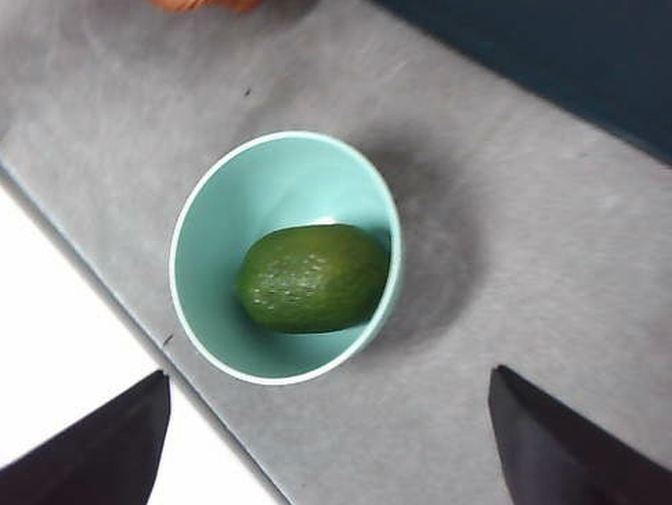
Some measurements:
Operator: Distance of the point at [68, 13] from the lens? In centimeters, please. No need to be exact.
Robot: About 46 centimeters from the camera.
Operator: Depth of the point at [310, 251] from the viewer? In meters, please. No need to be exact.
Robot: Its depth is about 0.29 meters.
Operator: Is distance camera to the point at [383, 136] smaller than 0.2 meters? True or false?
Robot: false
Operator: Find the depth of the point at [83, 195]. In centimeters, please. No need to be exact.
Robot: The point at [83, 195] sits about 42 centimeters away.
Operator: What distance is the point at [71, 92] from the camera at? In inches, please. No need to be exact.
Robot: 17 inches from the camera.
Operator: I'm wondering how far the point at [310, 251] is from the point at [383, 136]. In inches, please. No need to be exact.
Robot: Estimated: 4 inches.
